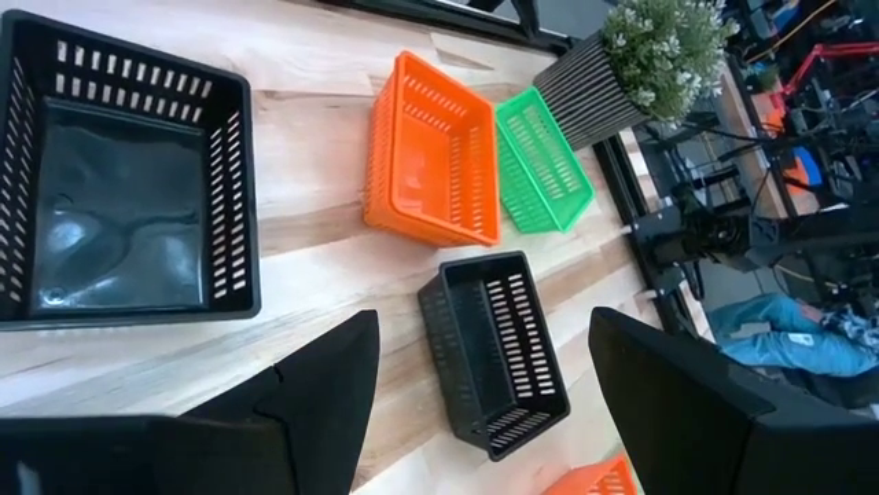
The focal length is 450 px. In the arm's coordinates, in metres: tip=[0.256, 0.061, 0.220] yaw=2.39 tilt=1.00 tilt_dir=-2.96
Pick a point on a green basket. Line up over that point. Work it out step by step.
Green basket: at (544, 211)
Spot straight below the gripper: (200, 391)
Error right in the image ≈ 0.292 m
Error up in the image ≈ 0.203 m
Image right, in the arm's axes = (cos(yaw), sin(yaw)) = (cos(2.39), sin(2.39)) = (-0.731, 0.683)
Image up, in the arm's axes = (-sin(yaw), cos(yaw)) = (-0.683, -0.731)
Move = error right × image right + error up × image up = 0.292 × (-0.731, 0.683) + 0.203 × (-0.683, -0.731) = (-0.352, 0.051) m
Goal = tip + move = (0.256, 0.061) + (-0.352, 0.051) = (-0.096, 0.112) m
Distance to move = √((-0.352)² + 0.051²) = 0.356 m
Lined up before the move (within 0.02 m)? 0.356 ≥ 0.02, so no
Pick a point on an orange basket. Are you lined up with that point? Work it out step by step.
Orange basket: at (431, 173)
Spot straight below the gripper: (200, 391)
Error right in the image ≈ 0.172 m
Error up in the image ≈ 0.221 m
Image right, in the arm's axes = (cos(yaw), sin(yaw)) = (cos(2.39), sin(2.39)) = (-0.731, 0.683)
Image up, in the arm's axes = (-sin(yaw), cos(yaw)) = (-0.683, -0.731)
Move = error right × image right + error up × image up = 0.172 × (-0.731, 0.683) + 0.221 × (-0.683, -0.731) = (-0.277, -0.044) m
Goal = tip + move = (0.256, 0.061) + (-0.277, -0.044) = (-0.021, 0.017) m
Distance to move = √((-0.277)² + (-0.044)²) = 0.280 m
Lined up (within 0.02 m)? 0.280 ≥ 0.02, so no
